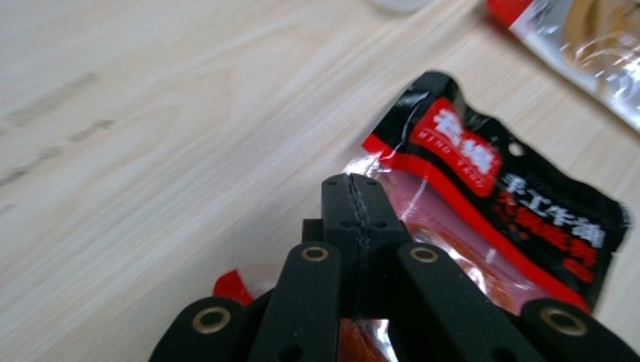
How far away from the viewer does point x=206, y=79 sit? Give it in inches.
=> 6.3 in, roughly.
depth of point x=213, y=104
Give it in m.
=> It's roughly 0.156 m from the lens.
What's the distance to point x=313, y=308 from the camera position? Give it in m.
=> 0.055 m, roughly.
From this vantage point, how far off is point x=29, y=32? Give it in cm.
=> Looks like 16.1 cm.
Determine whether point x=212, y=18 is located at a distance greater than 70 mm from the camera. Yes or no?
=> yes
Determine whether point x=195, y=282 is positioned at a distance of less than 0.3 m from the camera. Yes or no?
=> yes
